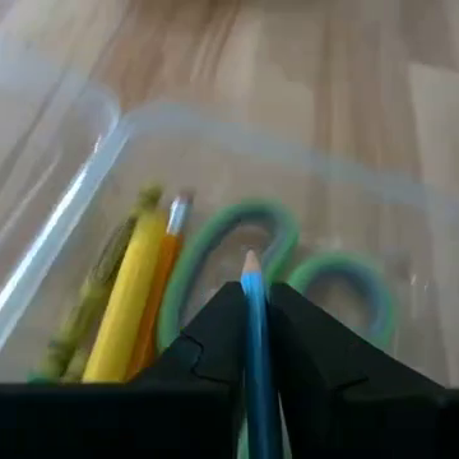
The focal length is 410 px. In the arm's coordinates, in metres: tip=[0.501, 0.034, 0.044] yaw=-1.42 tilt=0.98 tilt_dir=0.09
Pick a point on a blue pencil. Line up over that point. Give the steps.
Blue pencil: at (251, 287)
Spot straight below the gripper: (242, 355)
Gap right in the image ≈ -0.003 m
Gap up in the image ≈ 0.000 m
Image right, in the arm's axes = (cos(yaw), sin(yaw)) = (cos(-1.42), sin(-1.42)) = (0.150, -0.989)
Image up, in the arm's axes = (-sin(yaw), cos(yaw)) = (0.989, 0.150)
Move = gap right · image right + gap up · image up = -0.003 · (0.150, -0.989) + 0.000 · (0.989, 0.150) = (0.000, 0.003) m
New position = tip + move = (0.501, 0.034) + (0.000, 0.003) = (0.501, 0.037) m
Distance to move = √(0.000² + 0.003²) = 0.003 m
Lined up already (within 0.02 m)? 0.003 < 0.02, so yes
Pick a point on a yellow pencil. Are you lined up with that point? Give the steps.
Yellow pencil: at (125, 318)
Spot straight below the gripper: (242, 355)
Gap right in the image ≈ -0.038 m
Gap up in the image ≈ 0.005 m
Image right, in the arm's axes = (cos(yaw), sin(yaw)) = (cos(-1.42), sin(-1.42)) = (0.150, -0.989)
Image up, in the arm's axes = (-sin(yaw), cos(yaw)) = (0.989, 0.150)
Move = gap right · image right + gap up · image up = -0.038 · (0.150, -0.989) + 0.005 · (0.989, 0.150) = (-0.001, 0.038) m
New position = tip + move = (0.501, 0.034) + (-0.001, 0.038) = (0.500, 0.072) m
Distance to move = √((-0.001)² + 0.038²) = 0.038 m
Lined up (within 0.02 m)? 0.038 ≥ 0.02, so no
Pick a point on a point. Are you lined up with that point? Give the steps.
Point: at (256, 338)
Spot straight below the gripper: (242, 355)
Gap right in the image ≈ -0.003 m
Gap up in the image ≈ -0.014 m (measured in the arm's xy plane; from this camera angle, the point appears above the landing spot)
Image right, in the arm's axes = (cos(yaw), sin(yaw)) = (cos(-1.42), sin(-1.42)) = (0.150, -0.989)
Image up, in the arm's axes = (-sin(yaw), cos(yaw)) = (0.989, 0.150)
Move = gap right · image right + gap up · image up = -0.003 · (0.150, -0.989) + (-0.014) · (0.989, 0.150) = (-0.014, 0.001) m
New position = tip + move = (0.501, 0.034) + (-0.014, 0.001) = (0.487, 0.035) m
Distance to move = √((-0.014)² + 0.001²) = 0.014 m
Lined up (within 0.02 m)? 0.014 < 0.02, so yes
